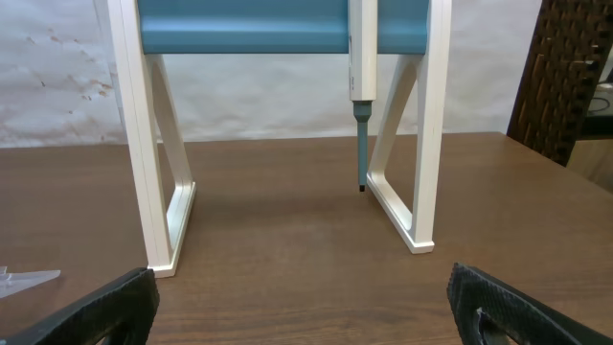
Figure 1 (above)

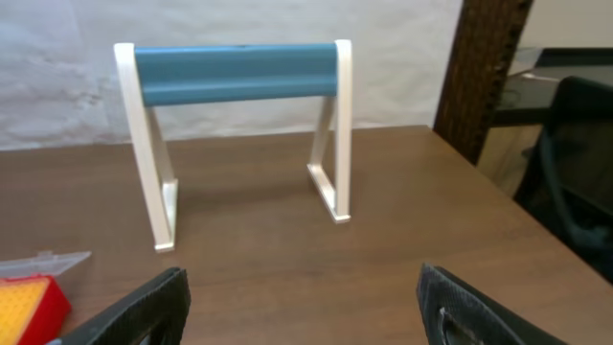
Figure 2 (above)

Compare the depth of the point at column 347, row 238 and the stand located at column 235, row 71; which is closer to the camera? stand located at column 235, row 71
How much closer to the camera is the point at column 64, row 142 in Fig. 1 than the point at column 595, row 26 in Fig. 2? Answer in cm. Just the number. 56.8
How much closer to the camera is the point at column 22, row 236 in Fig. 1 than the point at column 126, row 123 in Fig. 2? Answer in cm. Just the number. 32.3
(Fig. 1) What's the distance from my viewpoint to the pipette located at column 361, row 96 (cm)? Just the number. 27.6
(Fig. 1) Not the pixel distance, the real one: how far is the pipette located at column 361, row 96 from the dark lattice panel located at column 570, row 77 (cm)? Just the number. 71.4
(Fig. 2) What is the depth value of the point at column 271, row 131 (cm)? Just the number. 78.5
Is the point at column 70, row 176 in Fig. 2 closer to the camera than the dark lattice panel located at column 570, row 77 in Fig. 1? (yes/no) Yes.
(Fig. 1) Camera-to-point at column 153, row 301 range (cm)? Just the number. 9.7
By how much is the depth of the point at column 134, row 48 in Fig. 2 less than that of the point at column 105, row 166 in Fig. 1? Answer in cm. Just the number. 14.5
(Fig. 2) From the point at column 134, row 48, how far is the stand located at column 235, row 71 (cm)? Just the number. 12.0
